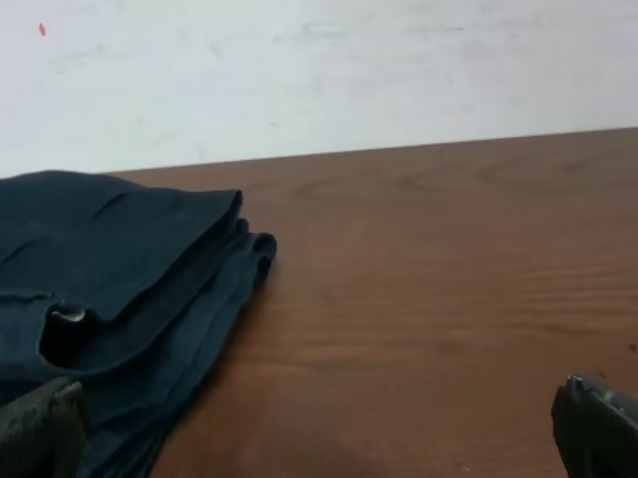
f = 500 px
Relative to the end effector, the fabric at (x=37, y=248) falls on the left.
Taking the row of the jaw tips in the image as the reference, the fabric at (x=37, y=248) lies above it.
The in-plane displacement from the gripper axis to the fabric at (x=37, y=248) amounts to 17.7 cm left and 7.4 cm down.
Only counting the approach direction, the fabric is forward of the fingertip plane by 19.8 cm.
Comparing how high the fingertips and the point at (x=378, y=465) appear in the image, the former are higher.
